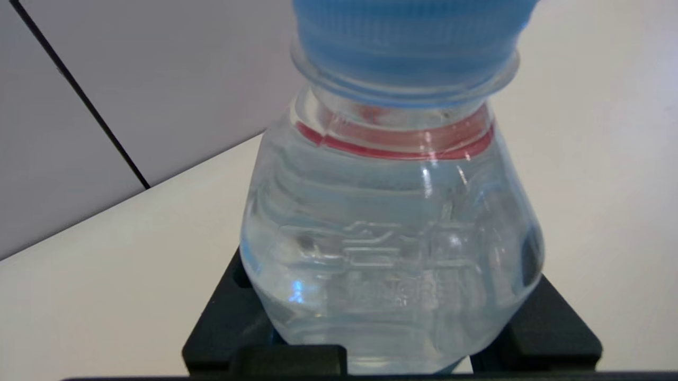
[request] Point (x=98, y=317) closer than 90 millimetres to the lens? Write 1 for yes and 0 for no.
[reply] 0
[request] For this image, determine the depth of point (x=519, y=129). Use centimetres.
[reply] about 31.8 centimetres
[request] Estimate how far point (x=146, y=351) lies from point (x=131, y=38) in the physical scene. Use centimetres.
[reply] about 19.6 centimetres
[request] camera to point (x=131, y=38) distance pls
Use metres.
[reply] about 0.219 metres
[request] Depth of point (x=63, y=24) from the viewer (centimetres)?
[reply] about 19.5 centimetres
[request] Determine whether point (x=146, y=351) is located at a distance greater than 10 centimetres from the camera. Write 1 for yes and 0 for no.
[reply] 1
